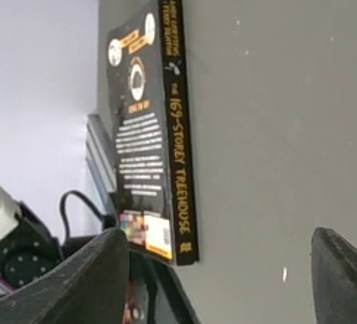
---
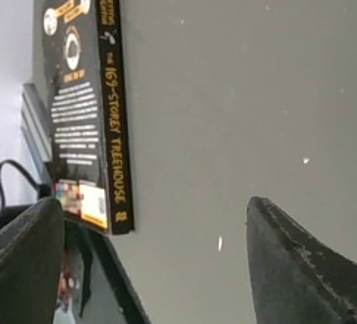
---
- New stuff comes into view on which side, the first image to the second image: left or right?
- right
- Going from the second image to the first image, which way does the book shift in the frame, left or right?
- right
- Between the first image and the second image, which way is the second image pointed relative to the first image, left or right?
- right
